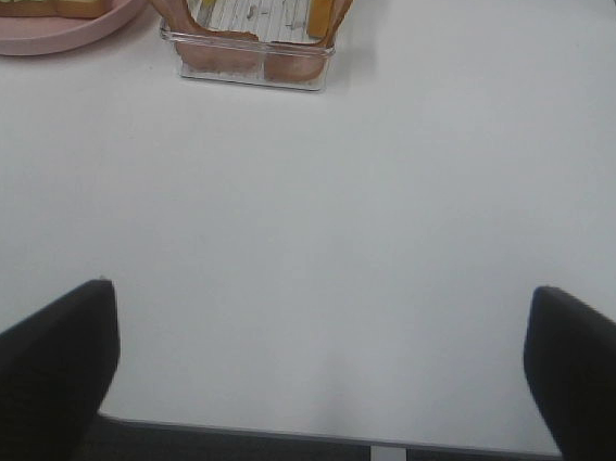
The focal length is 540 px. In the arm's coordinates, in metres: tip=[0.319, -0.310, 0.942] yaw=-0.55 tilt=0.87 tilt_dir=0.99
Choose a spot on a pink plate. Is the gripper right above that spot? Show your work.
Pink plate: at (16, 37)
Going straight down, the gripper lands at: (306, 417)
Offset right in the picture ≈ -0.222 m
Offset up in the picture ≈ 0.269 m
Picture right, in the arm's axes = (cos(yaw), sin(yaw)) = (cos(-0.55), sin(-0.55)) = (0.853, -0.523)
Picture up, in the arm's axes = (-sin(yaw), cos(yaw)) = (0.523, 0.853)
Move = offset right × picture right + offset up × picture up = -0.222 × (0.853, -0.523) + 0.269 × (0.523, 0.853) = (-0.049, 0.346) m
Target = tip + move = (0.319, -0.310) + (-0.049, 0.346) = (0.270, 0.036) m
Length of the move = √((-0.049)² + 0.346²) = 0.349 m
Lined up (within 0.02 m)? 0.349 ≥ 0.02, so no
